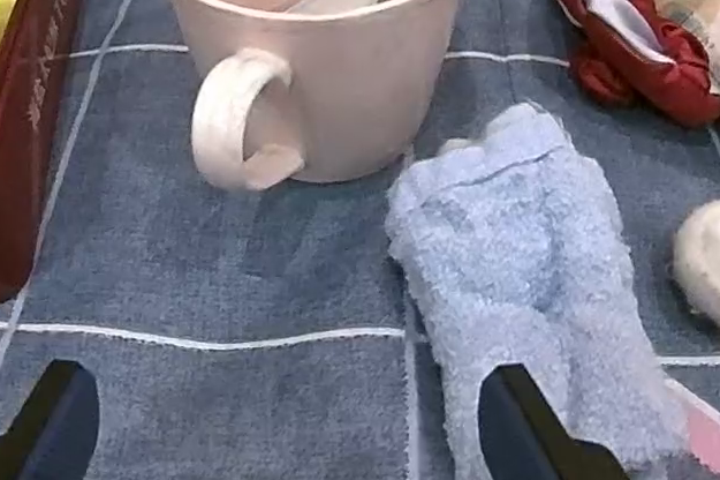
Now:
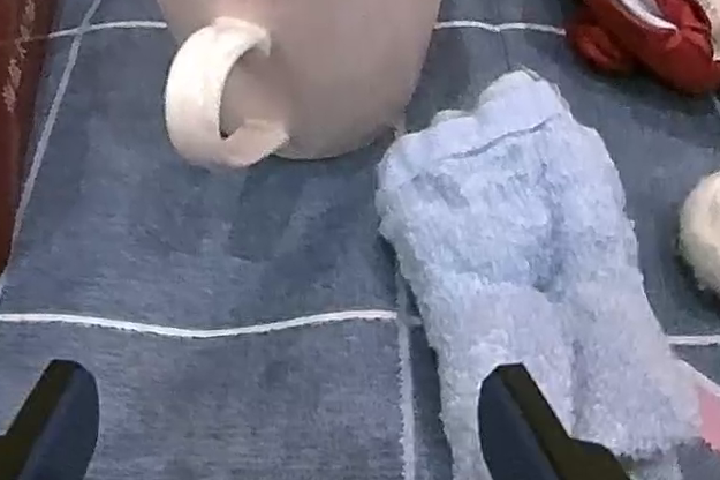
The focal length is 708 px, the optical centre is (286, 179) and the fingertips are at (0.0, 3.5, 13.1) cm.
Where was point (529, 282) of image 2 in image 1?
[529, 303]
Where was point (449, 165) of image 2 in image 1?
[457, 192]
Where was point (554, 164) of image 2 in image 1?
[555, 193]
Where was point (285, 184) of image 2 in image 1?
[298, 205]
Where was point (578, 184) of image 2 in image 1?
[578, 211]
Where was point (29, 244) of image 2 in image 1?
[50, 257]
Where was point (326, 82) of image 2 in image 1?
[340, 110]
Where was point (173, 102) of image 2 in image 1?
[199, 128]
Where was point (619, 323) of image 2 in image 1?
[613, 342]
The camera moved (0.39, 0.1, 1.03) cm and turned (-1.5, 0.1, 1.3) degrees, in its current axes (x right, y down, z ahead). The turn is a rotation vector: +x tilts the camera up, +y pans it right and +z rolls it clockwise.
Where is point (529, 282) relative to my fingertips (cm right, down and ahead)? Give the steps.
Match in image 1: (529, 303)
Lens distortion: small
Without the rotation = (529, 303) rotated by (1.5, -0.1, -1.3) degrees = (529, 278)
Shift in y = 278 - 282 = -4 px, too small to triangulate
Depth by eye: about 16.1 cm
Right of the camera: about 5.8 cm
Down from the camera: about 2.5 cm
Offset = (right, down, depth) - fingertips = (5.8, 2.5, 16.1) - (0.0, 3.5, 13.1) = (5.8, -1.0, 3.0) cm
Is that point where the fingertips would close? no
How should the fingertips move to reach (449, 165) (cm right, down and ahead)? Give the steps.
Match in image 1: (457, 192)
Lens distortion: small
Without the rotation = (457, 192) rotated by (1.5, -0.1, -1.3) degrees = (456, 170)
Shift in x = 456 - 449 = 7 px, too small to triangulate
Depth by eye: about 17.7 cm
Right of the camera = (x - centre x) * depth / focal length = (449 - 286) * 17.7 / 708 = 4.1 cm
Down from the camera = (y - centre y) * depth / focal length = (165 - 179) * 17.7 / 708 = -0.3 cm
Offset = (right, down, depth) - fingertips = (4.1, -0.3, 17.7) - (0.0, 3.5, 13.1) = (4.1, -3.8, 4.6) cm
Is that point where the fingertips would close? no
